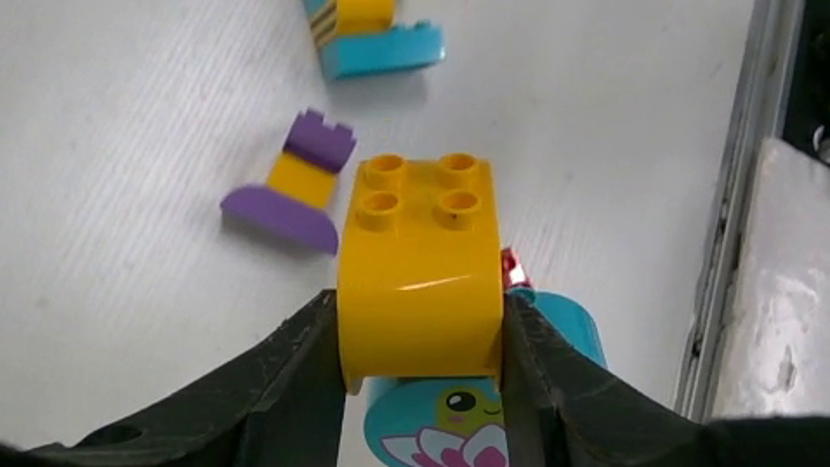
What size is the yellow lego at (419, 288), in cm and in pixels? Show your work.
Physical size ≈ 4.8 cm
Edge pixels: (415, 162), (423, 376)
Size in the image = √((423 − 415)² + (376 − 162)²) = 214 px
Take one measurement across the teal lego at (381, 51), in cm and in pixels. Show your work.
Physical size ≈ 7.1 cm
Edge pixels: (320, 61), (443, 42)
Size in the image = √((443 − 320)² + (61 − 42)²) = 124 px
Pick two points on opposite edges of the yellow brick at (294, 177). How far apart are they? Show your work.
Physical size ≈ 3.2 cm
Edge pixels: (272, 167), (330, 194)
Size in the image = √((330 − 272)² + (194 − 167)²) = 64 px
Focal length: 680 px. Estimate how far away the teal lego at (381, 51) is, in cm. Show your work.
Distance = focal length × physical size / size in the image = 680 × 7.1 / 124 = 38.9 cm
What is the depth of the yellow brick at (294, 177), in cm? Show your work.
Distance = focal length × physical size / size in the image = 680 × 3.2 / 64 = 34.0 cm
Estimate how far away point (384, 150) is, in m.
0.41
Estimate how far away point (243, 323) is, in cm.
35.8
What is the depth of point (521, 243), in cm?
42.7
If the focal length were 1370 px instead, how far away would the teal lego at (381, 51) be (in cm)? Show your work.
Distance = focal length × physical size / size in the image = 1370 × 7.1 / 124 = 78.4 cm
